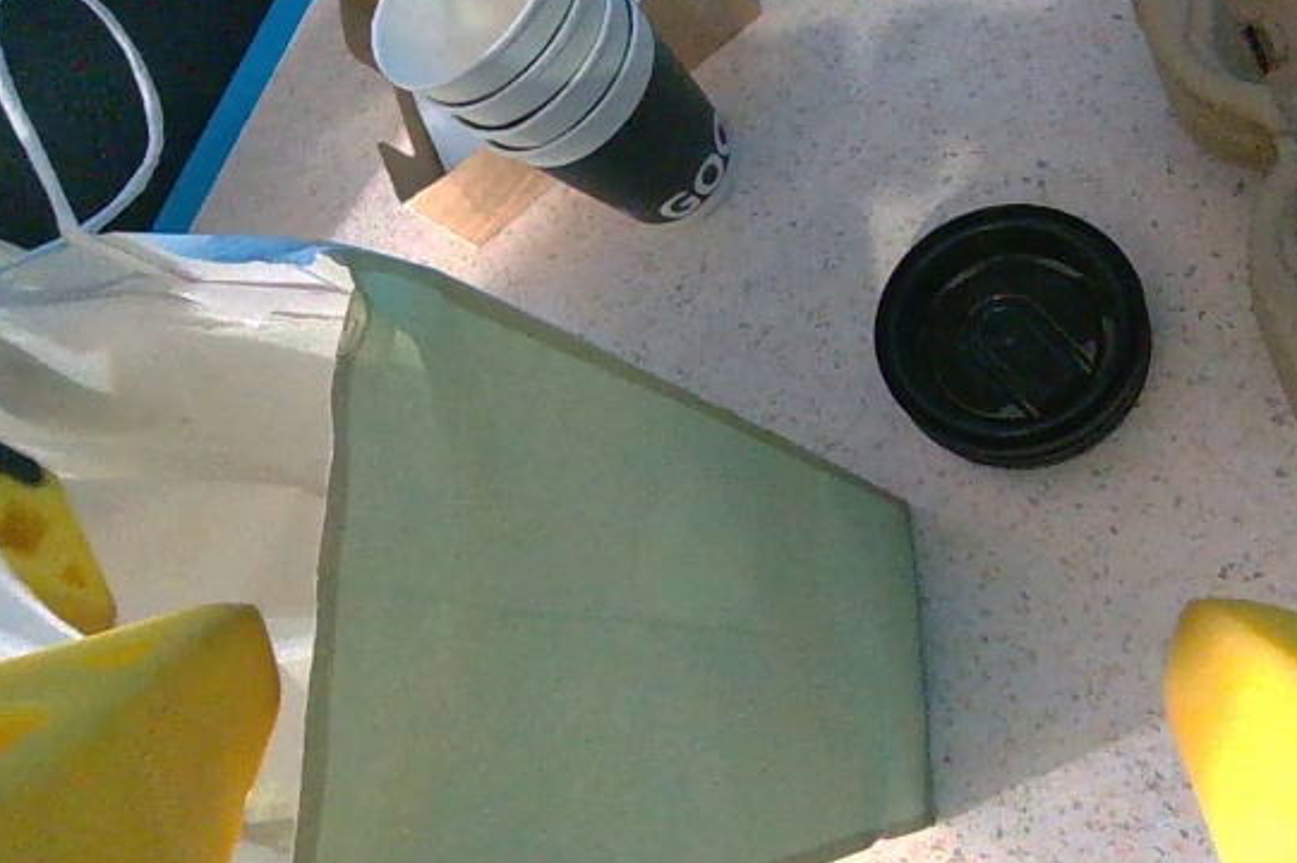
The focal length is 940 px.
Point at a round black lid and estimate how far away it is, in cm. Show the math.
Position in the image: (1012, 317)
Endpoints: (876, 335), (1149, 335)
Size in pixels = 1149 - 876 = 273 px
Actual size ≈ 9.0 cm
Distance = focal length · actual size / size in pixels = 940 · 9.0 / 273 = 31.0 cm
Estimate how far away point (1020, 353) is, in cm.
33.0
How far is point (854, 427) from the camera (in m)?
0.38
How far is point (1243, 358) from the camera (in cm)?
31.5
